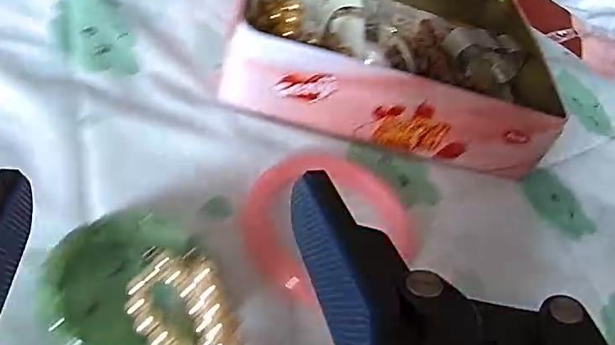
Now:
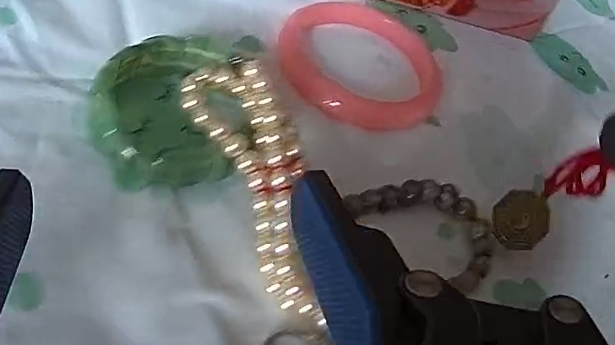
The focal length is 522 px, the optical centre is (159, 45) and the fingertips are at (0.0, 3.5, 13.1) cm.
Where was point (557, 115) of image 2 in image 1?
[535, 272]
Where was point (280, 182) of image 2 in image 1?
out of view
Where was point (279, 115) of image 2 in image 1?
[225, 324]
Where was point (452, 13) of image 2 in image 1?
[440, 157]
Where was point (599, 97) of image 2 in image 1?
[585, 242]
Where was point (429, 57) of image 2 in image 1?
[407, 215]
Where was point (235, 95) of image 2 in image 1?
[183, 298]
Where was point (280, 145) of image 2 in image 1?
out of view
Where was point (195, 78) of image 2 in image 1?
[145, 274]
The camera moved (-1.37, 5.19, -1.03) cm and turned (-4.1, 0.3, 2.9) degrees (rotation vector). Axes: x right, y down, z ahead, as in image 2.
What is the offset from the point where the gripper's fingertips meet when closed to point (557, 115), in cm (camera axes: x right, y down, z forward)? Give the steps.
Same point in image 1: (535, 272)
Lens distortion: too large to triangulate
Depth ≈ 20.5 cm
Right of the camera ≈ 20.2 cm
Down from the camera ≈ 3.5 cm
From the fingertips = (right, down, depth) - fingertips = (20.2, 3.5, 20.5) - (0.0, 3.5, 13.1) = (20.2, 0.0, 7.4) cm
Between the fingers? no
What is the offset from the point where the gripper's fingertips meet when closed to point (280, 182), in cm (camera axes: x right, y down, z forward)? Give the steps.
Same point in image 1: out of view, so can't triangulate
Depth ≈ 14.5 cm
Right of the camera ≈ 3.5 cm
Down from the camera ≈ 4.0 cm
From the fingertips = (right, down, depth) - fingertips = (3.5, 4.0, 14.5) - (0.0, 3.5, 13.1) = (3.5, 0.5, 1.4) cm
Between the fingers? maybe
